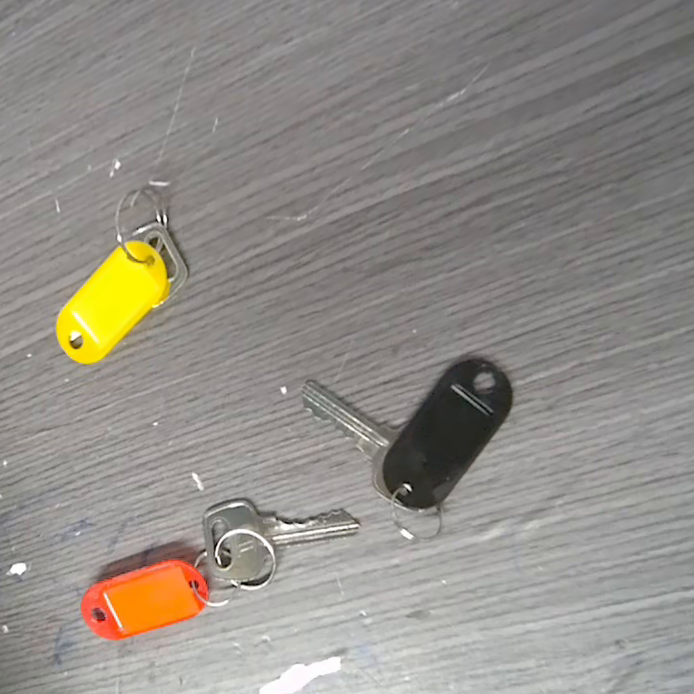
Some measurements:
**Question:** Given a maximum jaw aperture of 5 centimetres, is the black-fob key near (445,434) too wide to be grasped between the jaws?
[a] No
[b] Yes
**Answer:** [a] No

**Question:** Direction check: does moving the black-fob key near (445,434) to the yellow-tag key near (139,275) mean going left or right in the image?
[a] right
[b] left
**Answer:** [b] left

**Question:** To reach the yellow-tag key near (139,275) in this image, which way should the black-fob key near (445,434) go vertically?
[a] down
[b] up
**Answer:** [b] up

